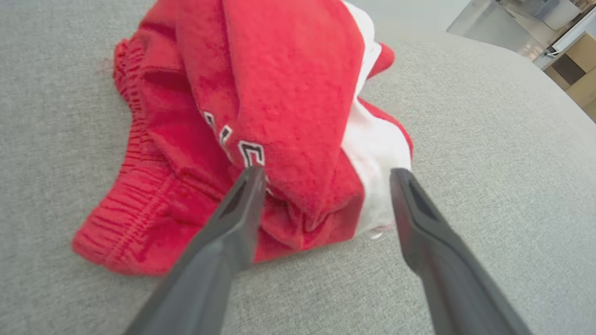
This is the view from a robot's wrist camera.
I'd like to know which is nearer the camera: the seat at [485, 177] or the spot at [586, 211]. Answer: the seat at [485, 177]
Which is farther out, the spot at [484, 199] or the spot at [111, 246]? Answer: the spot at [484, 199]
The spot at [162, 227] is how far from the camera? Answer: 5.3 inches
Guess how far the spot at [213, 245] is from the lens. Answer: 3.2 inches
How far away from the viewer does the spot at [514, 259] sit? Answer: 10.0 inches
